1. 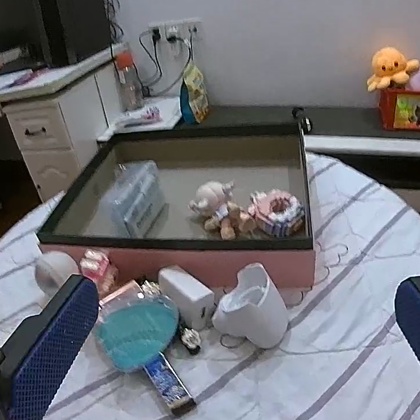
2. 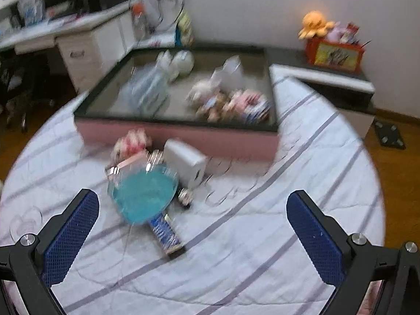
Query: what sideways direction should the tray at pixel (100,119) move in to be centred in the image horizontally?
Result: right
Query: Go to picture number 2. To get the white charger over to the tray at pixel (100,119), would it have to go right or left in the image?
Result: left
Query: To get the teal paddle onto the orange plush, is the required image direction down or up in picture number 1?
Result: up
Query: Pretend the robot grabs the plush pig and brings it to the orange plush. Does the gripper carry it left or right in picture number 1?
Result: right
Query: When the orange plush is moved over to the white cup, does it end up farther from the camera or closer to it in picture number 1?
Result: closer
